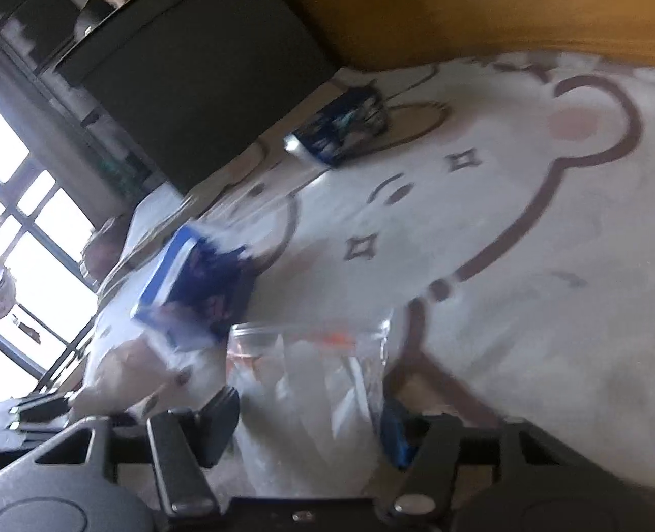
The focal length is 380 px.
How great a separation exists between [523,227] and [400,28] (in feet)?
1.206

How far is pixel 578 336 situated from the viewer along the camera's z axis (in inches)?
5.06

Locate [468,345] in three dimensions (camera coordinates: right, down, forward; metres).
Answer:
(0.064, 0.034, 0.159)

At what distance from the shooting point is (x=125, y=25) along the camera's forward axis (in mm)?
438

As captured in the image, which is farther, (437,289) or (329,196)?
(329,196)

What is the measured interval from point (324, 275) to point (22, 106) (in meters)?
2.000

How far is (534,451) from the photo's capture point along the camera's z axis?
0.073 metres

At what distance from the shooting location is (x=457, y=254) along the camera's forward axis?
203 millimetres

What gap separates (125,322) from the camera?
43.6 centimetres

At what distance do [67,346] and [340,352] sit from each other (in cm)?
251.3

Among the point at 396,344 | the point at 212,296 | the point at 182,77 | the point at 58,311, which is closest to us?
the point at 396,344

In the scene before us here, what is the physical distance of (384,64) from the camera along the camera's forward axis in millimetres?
511

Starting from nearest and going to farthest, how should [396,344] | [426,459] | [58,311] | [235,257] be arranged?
[426,459] → [396,344] → [235,257] → [58,311]

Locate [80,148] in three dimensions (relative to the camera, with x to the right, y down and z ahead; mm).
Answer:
(-1191, -611, 1504)

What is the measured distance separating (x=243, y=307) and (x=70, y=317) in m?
2.260

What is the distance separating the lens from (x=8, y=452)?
0.166m

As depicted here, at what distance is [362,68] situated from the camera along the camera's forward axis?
1.852 ft

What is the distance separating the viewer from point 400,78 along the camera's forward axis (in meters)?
0.449

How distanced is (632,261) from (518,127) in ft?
0.503

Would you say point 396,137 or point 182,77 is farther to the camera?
point 182,77

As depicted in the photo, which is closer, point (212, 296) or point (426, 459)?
point (426, 459)

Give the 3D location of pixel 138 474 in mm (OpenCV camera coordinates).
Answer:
(-134, 145, 214)

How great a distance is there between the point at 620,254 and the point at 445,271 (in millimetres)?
96
